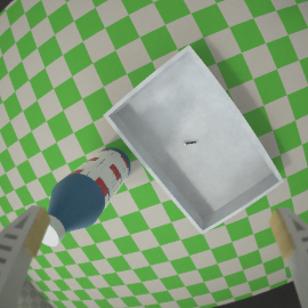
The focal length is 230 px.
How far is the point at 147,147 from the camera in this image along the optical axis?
14.45 inches

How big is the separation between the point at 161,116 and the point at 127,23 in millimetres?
162

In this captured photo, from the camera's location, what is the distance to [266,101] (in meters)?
0.32

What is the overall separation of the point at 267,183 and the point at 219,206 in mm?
93

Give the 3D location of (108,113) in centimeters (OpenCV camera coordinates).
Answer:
(-6.6, -5.9, 32.3)

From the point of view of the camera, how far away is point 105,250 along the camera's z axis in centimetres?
45.1

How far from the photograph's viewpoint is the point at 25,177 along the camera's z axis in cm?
43.4

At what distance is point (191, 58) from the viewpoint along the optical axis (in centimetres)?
31.7

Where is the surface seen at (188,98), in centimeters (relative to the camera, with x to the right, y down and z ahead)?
(5.3, -8.4, 33.5)

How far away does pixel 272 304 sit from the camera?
1.484ft

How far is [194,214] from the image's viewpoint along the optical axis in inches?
14.65

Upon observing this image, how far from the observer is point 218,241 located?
0.40m

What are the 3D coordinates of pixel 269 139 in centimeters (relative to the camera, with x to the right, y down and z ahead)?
(18.7, -2.2, 33.4)

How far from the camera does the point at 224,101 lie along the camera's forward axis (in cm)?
32.7
